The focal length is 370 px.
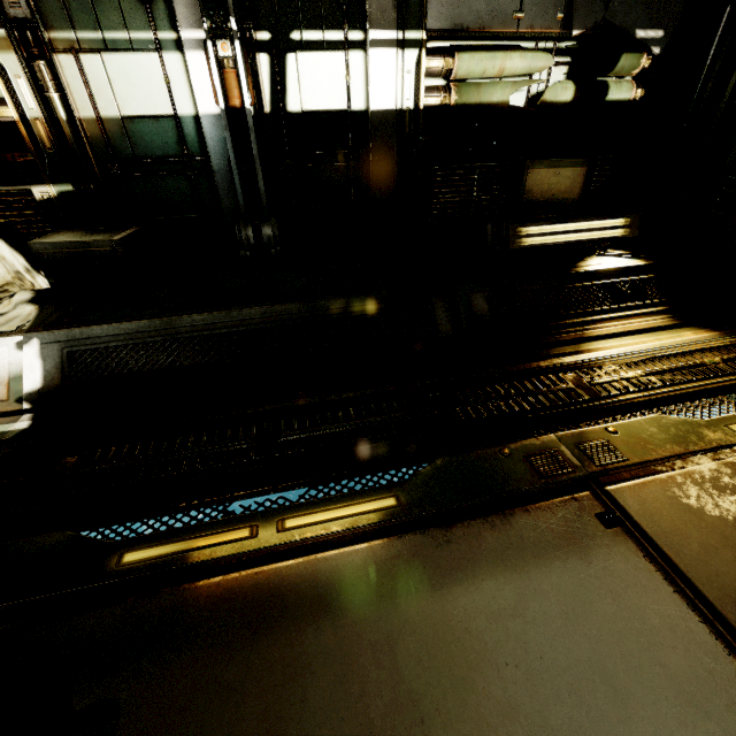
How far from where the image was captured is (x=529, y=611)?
157 cm

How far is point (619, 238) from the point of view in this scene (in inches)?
167

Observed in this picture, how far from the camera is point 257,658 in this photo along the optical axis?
1.46 meters

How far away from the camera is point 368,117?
415 centimetres

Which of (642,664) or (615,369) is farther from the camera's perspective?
(615,369)

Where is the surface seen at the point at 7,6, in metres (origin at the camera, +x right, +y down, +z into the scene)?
(-3.08, -3.09, 3.15)

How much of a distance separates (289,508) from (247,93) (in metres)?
3.91

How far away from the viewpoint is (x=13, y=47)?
3.26 m

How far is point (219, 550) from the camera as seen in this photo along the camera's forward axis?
5.87ft

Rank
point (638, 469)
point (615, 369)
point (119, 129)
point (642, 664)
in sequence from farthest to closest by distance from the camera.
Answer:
point (119, 129) > point (615, 369) > point (638, 469) > point (642, 664)

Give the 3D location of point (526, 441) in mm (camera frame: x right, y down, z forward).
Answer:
(1000, 462, 2328)

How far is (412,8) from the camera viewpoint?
371 centimetres

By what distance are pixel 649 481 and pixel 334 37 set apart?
472cm

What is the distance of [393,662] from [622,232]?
4.85 meters

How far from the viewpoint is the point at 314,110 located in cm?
400

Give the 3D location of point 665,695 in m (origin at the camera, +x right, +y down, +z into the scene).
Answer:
(1.08, 1.19, 1.33)

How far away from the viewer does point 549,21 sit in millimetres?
4008

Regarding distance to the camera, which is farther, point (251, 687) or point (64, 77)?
point (64, 77)

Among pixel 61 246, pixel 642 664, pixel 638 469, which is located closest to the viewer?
pixel 642 664

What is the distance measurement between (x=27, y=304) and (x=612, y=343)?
5.24m

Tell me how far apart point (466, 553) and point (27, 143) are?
5262 mm

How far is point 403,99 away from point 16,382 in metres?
4.55

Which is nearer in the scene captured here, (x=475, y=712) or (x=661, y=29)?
(x=475, y=712)
